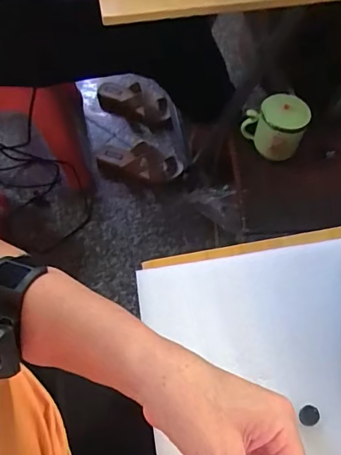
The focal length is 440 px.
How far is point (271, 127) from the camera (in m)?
0.735
